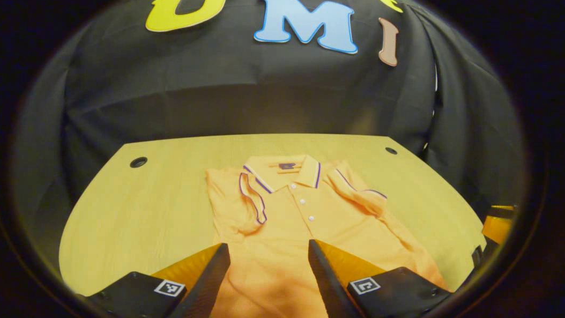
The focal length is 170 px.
I want to know how far the wooden table at pixel x=150, y=212 is from the camera. [cm] Answer in JSON. Answer: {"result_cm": 23.5}
What's the length of the vector from the surface at x=253, y=204 to the wooden table at pixel x=150, y=212? [cm] Answer in JSON. Answer: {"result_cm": 20.3}
How far off is the surface at x=283, y=237 from the orange polo shirt at pixel x=295, y=223? [cm] Answer in JSON. Answer: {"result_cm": 3.8}
